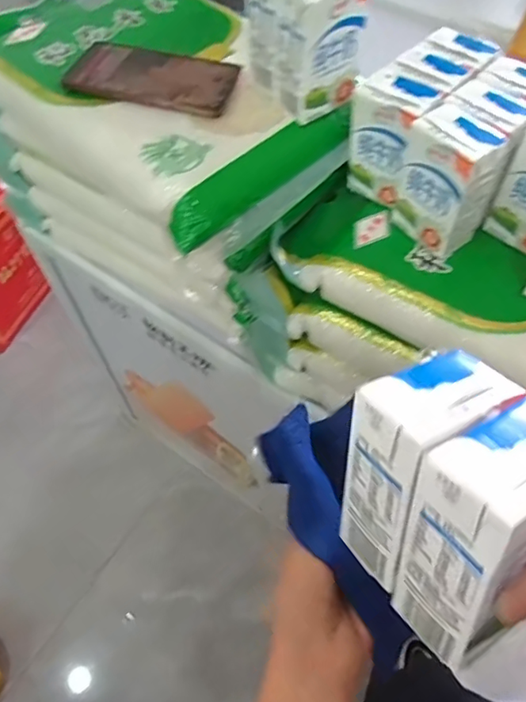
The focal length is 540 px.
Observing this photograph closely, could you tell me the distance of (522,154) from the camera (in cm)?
43.6

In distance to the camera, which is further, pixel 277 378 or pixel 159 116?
pixel 277 378

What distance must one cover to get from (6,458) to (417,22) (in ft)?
4.942

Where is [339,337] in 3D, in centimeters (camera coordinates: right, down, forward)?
(7.6, -1.4, 53.9)

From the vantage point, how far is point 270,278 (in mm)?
573

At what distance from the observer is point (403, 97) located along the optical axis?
0.454 meters

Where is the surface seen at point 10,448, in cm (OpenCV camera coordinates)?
(-72.9, 28.3, 157.3)

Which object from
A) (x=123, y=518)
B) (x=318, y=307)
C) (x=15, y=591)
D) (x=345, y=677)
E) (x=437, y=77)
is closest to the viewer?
(x=345, y=677)

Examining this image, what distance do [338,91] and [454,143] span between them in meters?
0.140

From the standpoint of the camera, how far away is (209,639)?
4.023ft

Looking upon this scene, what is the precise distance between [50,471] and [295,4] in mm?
1495

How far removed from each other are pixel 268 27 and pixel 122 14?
0.238 metres

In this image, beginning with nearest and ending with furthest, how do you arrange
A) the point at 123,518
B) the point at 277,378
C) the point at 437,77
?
the point at 437,77, the point at 277,378, the point at 123,518

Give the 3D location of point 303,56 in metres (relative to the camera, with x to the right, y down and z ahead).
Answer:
(0.033, -0.244, 0.452)

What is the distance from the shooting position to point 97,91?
1.719 ft

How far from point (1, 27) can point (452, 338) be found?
0.645 meters

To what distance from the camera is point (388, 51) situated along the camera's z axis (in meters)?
1.155

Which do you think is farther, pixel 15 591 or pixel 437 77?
pixel 15 591

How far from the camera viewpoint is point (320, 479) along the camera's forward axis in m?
0.309

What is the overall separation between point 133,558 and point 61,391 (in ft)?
1.802

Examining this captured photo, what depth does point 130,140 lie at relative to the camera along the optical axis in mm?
497

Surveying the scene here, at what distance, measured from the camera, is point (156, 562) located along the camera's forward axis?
148.9cm

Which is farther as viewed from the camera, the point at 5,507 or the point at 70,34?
the point at 5,507
